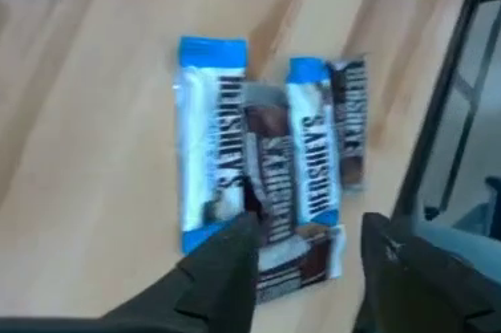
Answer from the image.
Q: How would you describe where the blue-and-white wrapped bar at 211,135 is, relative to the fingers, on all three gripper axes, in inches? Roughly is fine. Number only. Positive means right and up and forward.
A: (-2, 0, 3)
